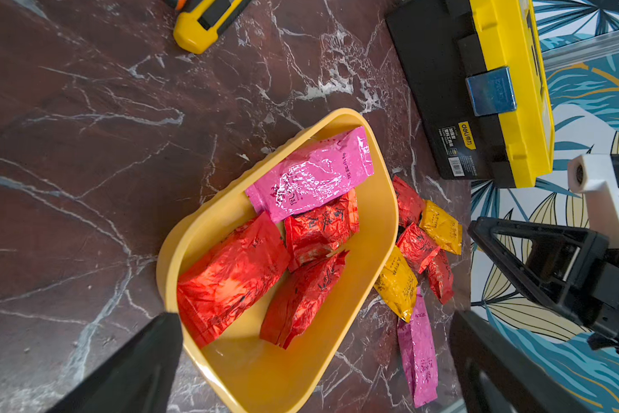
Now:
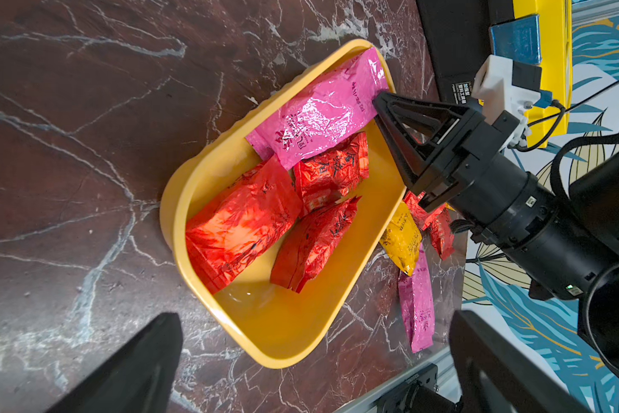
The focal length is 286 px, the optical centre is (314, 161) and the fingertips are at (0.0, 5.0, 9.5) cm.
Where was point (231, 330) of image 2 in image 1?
[217, 388]
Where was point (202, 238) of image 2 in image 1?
[194, 290]
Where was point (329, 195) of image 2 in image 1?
[319, 249]
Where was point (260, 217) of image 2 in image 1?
[249, 270]
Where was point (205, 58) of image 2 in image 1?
[200, 123]
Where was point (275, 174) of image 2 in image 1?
[265, 229]
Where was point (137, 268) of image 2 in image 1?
[130, 322]
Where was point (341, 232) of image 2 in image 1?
[329, 287]
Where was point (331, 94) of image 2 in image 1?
[323, 160]
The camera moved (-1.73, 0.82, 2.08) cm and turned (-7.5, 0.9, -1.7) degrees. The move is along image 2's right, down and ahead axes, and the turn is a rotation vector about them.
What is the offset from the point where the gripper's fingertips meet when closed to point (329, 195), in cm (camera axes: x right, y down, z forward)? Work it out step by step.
Match in image 1: (319, 249)
Lens distortion: small
With the camera's turn undone = (319, 249) rotated by (7.5, -0.9, 1.7) degrees = (312, 209)
Disparity in x = 312 - 329 = -17 px
Pixels from centre = 312 - 314 = -2 px
Depth = (focal length * move right - pixels from centre * move ahead) / disparity = (286 * (-1.73) - (-2) * 2.08) / (-17) = (-494.78 - (-4.16)) / (-17) = -490.62 / (-17) = 28.9 cm
Right of the camera ~ 1.4 cm
Down from the camera ~ 3.2 cm
From the fingertips = (right, down, depth) - fingertips = (1.4, 3.2, 28.9) - (0.0, 5.0, 9.5) = (1.4, -1.8, 19.4) cm
Between the fingers? no
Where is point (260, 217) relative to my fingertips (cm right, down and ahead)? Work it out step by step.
Match in image 1: (249, 270)
Lens distortion: small
With the camera's turn undone = (249, 270) rotated by (7.5, -0.9, 1.7) degrees = (244, 227)
Disparity in x = 244 - 260 = -16 px
Pixels from centre = 244 - 314 = -70 px
Depth = (focal length * move right - pixels from centre * move ahead) / disparity = (286 * (-1.73) - (-70) * 2.08) / (-16) = (-494.78 - (-145.6)) / (-16) = -349.18 / (-16) = 21.8 cm
Right of the camera ~ -4.1 cm
Down from the camera ~ 4.0 cm
From the fingertips = (right, down, depth) - fingertips = (-4.1, 4.0, 21.8) - (0.0, 5.0, 9.5) = (-4.1, -1.0, 12.3) cm
Between the fingers? no
